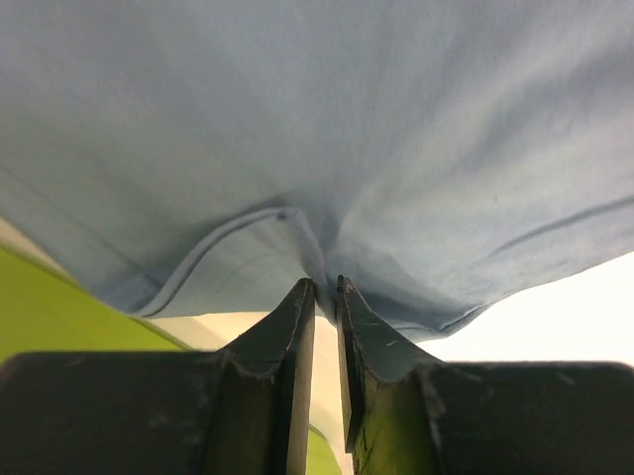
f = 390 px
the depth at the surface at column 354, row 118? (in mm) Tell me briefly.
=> 134 millimetres, roughly.
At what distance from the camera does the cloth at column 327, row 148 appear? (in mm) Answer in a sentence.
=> That's 141 millimetres.
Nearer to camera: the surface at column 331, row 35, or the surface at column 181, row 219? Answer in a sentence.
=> Pretty sure it's the surface at column 331, row 35.
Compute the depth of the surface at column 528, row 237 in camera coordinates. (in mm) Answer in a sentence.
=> It's about 157 millimetres away.
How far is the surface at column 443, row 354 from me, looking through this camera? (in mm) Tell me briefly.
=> Looks like 217 millimetres.
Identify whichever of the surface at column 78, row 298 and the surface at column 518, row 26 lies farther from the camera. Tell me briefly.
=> The surface at column 78, row 298, I'd say.
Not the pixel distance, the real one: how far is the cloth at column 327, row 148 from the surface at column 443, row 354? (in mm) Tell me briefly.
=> About 141 millimetres, straight-line.
